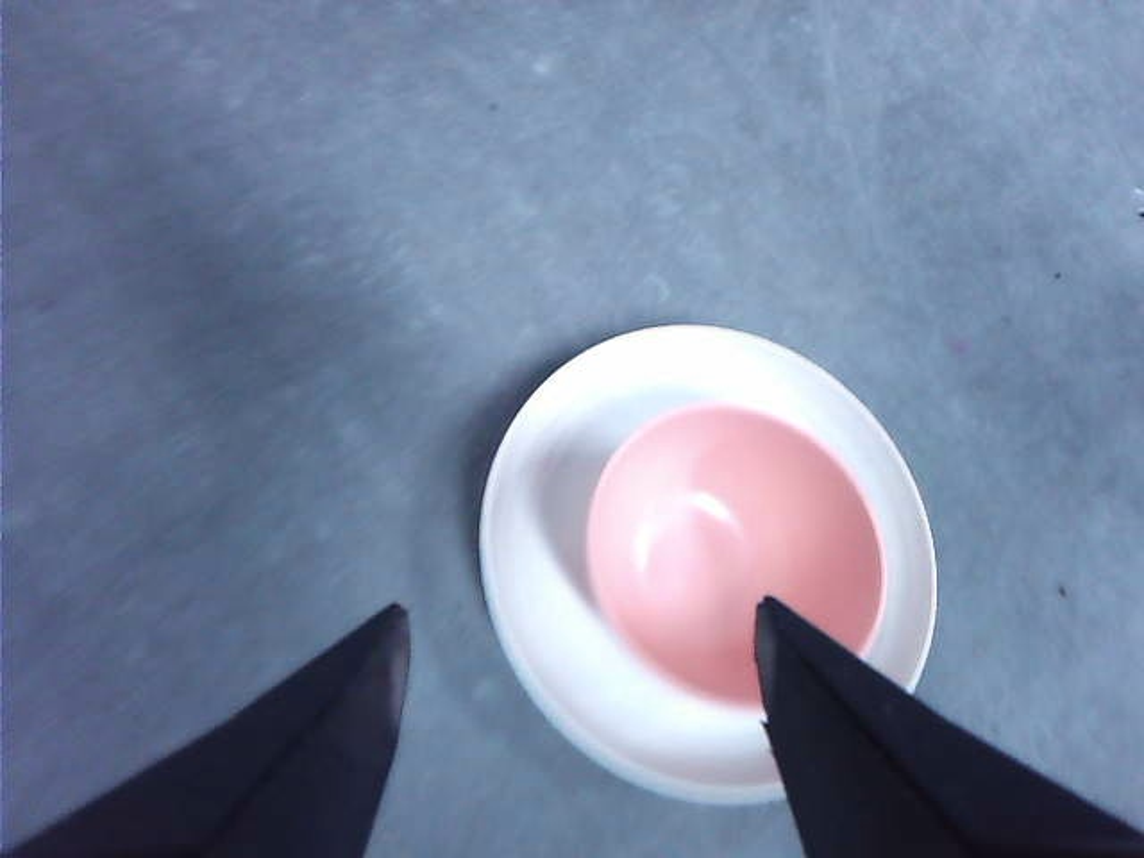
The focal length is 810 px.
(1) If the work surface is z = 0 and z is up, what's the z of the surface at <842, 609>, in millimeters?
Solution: It's 47 mm up.
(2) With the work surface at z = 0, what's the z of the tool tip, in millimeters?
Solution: The drop is 223 mm.
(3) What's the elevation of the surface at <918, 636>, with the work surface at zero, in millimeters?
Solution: Its height is 23 mm.
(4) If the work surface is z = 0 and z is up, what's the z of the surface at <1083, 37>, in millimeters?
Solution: It's 0 mm up.
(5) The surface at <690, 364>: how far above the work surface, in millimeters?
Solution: Its height is 16 mm.
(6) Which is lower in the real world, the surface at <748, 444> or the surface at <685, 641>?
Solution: The surface at <685, 641> is lower.
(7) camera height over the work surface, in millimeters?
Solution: It's 345 mm up.
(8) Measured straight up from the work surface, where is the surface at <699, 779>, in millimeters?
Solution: Its height is 19 mm.
